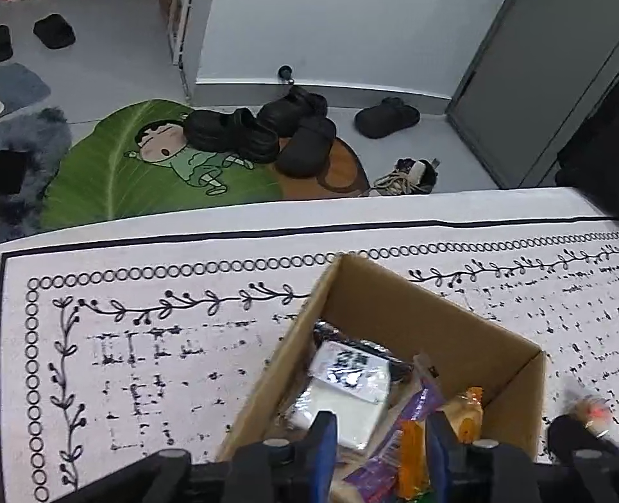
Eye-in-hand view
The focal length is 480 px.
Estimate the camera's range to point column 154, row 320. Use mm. 342
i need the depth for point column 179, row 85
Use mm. 1366
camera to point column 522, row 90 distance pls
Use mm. 1325
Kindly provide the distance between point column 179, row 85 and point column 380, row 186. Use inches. 27.7
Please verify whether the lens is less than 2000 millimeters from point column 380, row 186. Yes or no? yes
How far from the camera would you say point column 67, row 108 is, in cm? 119.0
